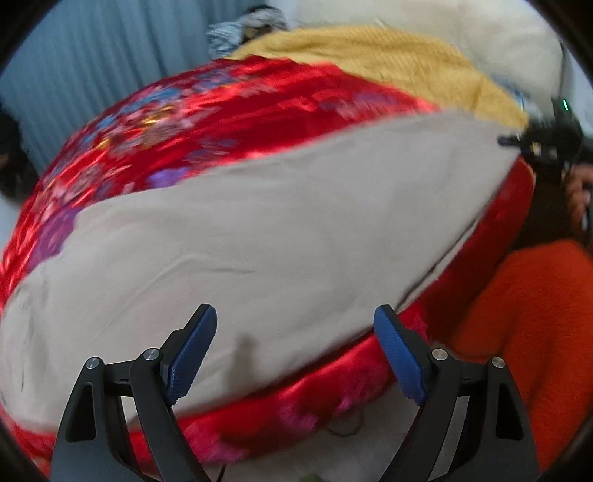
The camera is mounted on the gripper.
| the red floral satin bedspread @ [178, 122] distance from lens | 403 mm. |
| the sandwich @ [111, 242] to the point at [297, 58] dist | Not in the image. |
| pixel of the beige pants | [259, 230] |
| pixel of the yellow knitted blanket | [389, 59] |
